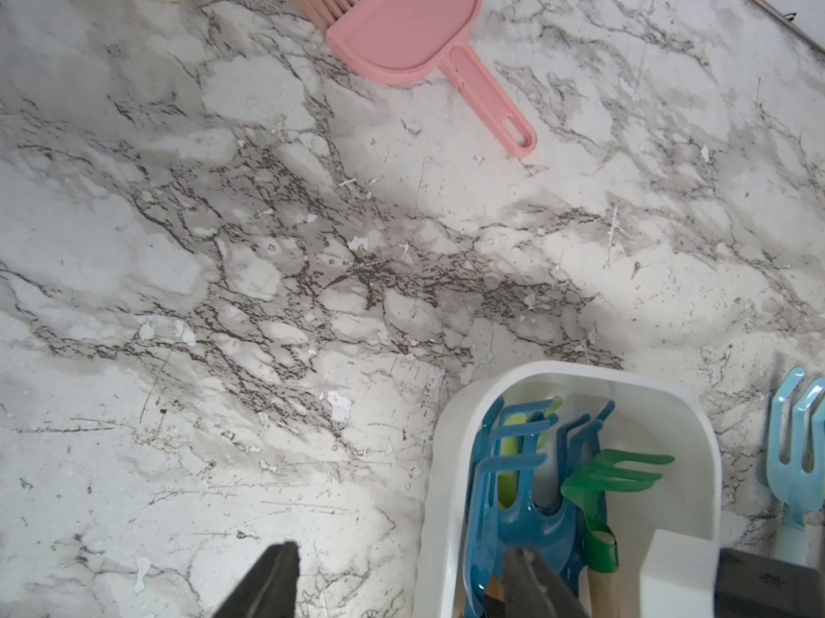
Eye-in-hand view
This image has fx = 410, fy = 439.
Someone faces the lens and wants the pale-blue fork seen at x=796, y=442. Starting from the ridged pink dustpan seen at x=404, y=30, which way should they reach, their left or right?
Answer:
Left
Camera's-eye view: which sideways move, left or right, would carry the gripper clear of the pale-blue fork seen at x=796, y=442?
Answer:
Left
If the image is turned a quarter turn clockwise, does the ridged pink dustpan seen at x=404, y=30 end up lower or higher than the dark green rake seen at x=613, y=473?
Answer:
Higher
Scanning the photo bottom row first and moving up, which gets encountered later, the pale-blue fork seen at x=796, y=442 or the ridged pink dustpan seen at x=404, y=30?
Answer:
The ridged pink dustpan
